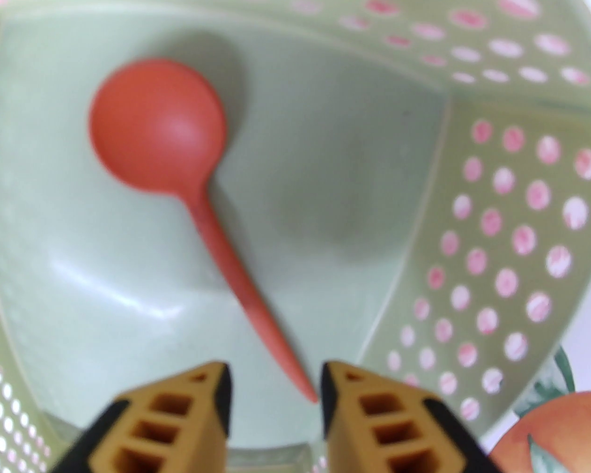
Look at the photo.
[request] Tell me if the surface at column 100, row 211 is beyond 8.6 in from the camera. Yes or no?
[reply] No
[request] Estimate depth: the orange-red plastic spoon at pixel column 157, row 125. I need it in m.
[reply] Approximately 0.080 m
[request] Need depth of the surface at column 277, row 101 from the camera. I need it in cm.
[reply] Approximately 9.3 cm
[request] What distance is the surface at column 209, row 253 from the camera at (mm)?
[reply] Approximately 107 mm
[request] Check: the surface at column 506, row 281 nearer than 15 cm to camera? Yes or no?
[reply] Yes
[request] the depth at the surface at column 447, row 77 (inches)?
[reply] Approximately 3.5 in
